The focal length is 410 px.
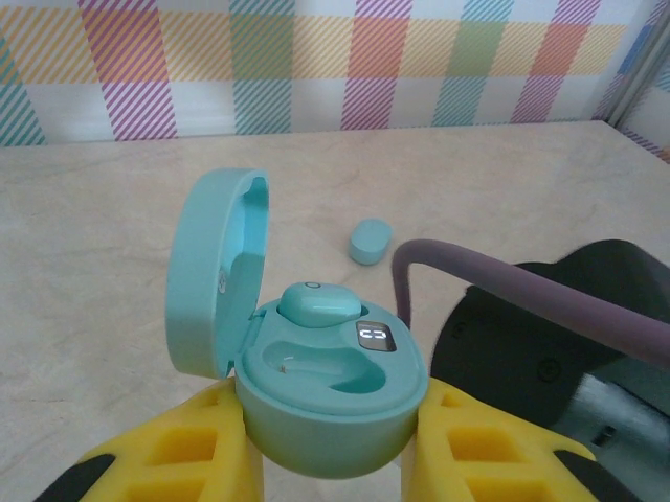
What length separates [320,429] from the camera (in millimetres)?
67

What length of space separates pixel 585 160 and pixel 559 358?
72.9cm

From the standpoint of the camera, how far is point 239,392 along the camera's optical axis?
7.8cm

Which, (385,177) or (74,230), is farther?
(385,177)

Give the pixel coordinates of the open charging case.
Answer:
(330,382)

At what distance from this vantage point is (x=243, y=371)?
0.08 m

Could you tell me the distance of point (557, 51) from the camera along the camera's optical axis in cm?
72.4

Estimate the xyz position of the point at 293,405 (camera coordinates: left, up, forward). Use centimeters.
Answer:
(0.6, -2.6, 6.9)

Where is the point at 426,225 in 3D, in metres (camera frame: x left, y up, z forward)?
(-0.123, 0.034, 0.520)

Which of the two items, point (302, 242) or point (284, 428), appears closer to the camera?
point (284, 428)

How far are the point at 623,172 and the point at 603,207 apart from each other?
0.14 meters

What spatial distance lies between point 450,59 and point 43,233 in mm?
635

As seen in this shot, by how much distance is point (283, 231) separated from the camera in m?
0.48

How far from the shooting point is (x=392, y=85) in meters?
0.67

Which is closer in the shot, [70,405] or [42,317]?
[70,405]

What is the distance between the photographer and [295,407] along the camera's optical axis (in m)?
0.07

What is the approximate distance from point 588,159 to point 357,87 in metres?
0.42

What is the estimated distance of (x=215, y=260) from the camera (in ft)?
0.20
